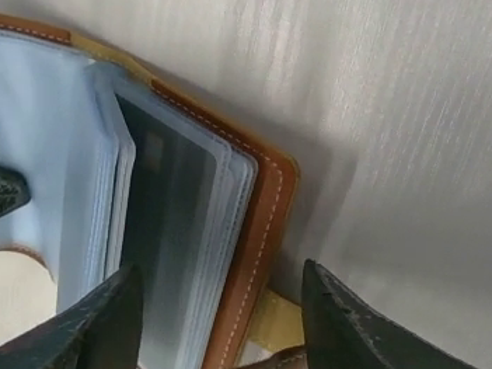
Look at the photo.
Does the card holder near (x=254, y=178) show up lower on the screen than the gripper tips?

no

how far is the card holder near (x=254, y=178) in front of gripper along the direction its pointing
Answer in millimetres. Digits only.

16

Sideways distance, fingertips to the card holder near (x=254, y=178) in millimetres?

8 to the right

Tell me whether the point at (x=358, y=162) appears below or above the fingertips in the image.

above

